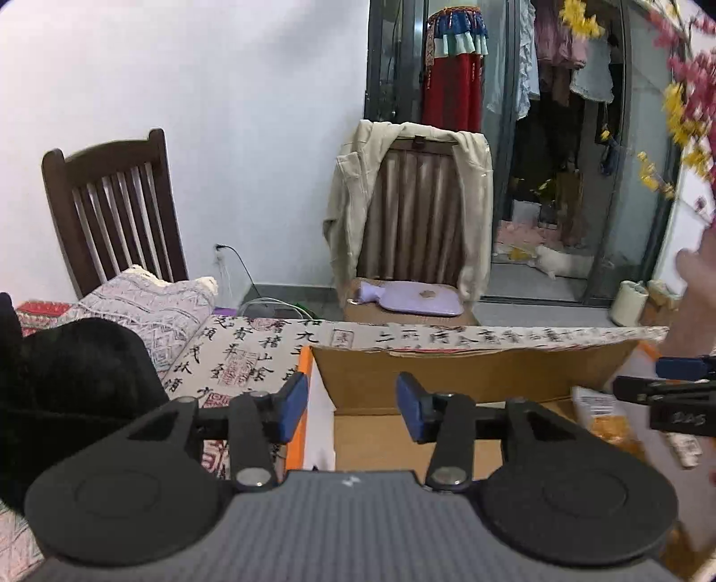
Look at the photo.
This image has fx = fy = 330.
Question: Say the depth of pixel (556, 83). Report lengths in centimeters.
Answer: I'd estimate 200.8 centimeters.

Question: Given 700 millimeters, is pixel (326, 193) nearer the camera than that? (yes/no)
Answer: No.

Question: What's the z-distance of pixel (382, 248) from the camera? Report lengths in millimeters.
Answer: Its depth is about 1101 millimeters.

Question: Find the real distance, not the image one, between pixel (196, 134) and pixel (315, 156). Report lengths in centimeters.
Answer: About 61.9 centimeters, straight-line.

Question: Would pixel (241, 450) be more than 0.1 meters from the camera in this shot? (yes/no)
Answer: No.

